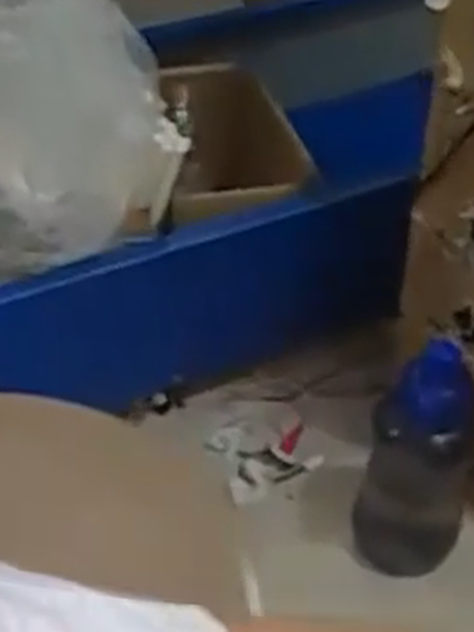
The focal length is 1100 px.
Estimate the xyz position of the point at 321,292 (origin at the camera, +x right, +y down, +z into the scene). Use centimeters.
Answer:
(9.1, -2.5, 119.8)

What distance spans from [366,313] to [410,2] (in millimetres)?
440

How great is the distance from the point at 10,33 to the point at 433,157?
0.40m

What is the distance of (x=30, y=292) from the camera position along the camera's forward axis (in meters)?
1.06

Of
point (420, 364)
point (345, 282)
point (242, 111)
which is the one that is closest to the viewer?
point (420, 364)

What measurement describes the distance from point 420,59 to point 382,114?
0.09m

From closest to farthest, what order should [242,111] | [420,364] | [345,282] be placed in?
[420,364], [345,282], [242,111]

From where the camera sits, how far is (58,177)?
3.410ft

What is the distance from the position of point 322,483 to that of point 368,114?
0.52m

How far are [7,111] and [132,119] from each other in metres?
0.12

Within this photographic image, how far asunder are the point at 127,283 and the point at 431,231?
11.62 inches

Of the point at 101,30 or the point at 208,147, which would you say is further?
the point at 208,147

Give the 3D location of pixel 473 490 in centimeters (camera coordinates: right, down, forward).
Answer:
(23.7, 17.6, 110.3)

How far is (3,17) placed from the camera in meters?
1.04

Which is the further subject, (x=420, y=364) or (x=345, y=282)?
(x=345, y=282)

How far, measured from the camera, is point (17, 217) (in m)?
1.04

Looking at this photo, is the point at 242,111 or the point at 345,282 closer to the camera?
the point at 345,282

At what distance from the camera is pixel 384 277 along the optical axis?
121.3cm

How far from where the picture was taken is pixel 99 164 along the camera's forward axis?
1.05m

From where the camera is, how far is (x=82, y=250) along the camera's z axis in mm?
1052

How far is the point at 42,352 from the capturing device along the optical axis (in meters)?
1.10

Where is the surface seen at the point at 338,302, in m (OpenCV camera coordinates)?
(0.112, -0.014, 1.226)

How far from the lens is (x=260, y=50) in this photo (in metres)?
1.51
